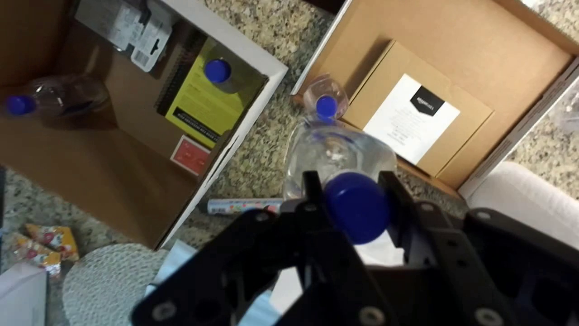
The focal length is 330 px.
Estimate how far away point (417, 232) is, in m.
0.119
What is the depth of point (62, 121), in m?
0.605
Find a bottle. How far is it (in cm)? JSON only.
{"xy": [57, 96], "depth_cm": 55.5}
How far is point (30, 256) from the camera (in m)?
0.662
